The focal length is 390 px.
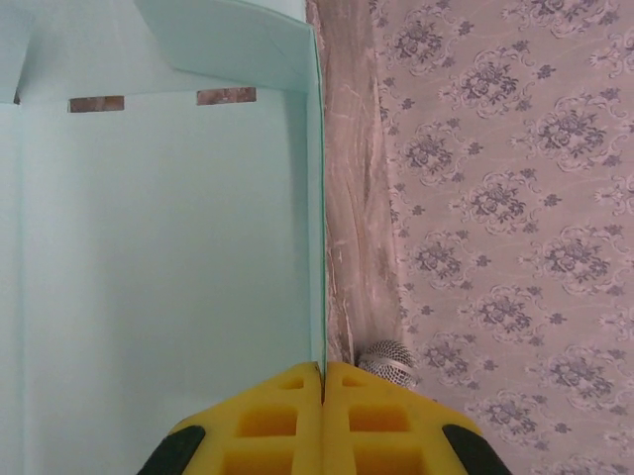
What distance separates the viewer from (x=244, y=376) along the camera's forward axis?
0.13 metres

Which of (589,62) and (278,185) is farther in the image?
(589,62)

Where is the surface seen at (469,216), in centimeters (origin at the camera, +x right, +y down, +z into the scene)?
(15.5, -2.2, 39.8)

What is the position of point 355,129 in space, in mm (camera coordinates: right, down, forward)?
(33, -98, 347)

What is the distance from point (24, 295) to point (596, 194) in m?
0.40

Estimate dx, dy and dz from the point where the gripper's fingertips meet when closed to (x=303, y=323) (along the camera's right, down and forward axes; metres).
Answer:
(-0.006, -0.008, 0.033)

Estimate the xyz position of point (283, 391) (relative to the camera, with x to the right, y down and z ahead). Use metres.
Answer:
(-0.007, 0.030, 0.076)

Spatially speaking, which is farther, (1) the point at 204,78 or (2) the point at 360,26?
(2) the point at 360,26

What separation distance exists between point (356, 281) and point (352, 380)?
0.849 ft

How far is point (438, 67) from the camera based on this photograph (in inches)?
15.31

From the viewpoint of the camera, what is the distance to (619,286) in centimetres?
33.6

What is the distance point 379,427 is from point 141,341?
0.300 feet

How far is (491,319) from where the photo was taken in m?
0.40

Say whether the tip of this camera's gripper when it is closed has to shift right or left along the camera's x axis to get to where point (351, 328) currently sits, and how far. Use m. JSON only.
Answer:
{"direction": "right", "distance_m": 0.027}

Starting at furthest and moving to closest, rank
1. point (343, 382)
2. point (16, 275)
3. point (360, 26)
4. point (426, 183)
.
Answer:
point (426, 183), point (360, 26), point (16, 275), point (343, 382)

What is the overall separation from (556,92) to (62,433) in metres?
0.41

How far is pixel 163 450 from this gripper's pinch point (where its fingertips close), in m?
0.04

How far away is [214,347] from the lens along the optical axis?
129mm

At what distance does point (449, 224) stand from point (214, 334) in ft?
1.09

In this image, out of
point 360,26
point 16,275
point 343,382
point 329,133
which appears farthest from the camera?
point 360,26

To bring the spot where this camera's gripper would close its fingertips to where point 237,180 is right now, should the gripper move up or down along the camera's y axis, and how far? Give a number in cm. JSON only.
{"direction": "up", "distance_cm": 5.5}

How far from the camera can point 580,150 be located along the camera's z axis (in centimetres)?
33.5

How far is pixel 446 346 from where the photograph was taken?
43.6 cm

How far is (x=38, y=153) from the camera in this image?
127 millimetres

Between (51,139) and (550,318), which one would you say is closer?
(51,139)

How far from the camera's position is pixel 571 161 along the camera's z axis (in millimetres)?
340

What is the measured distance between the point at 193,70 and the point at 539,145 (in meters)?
0.33
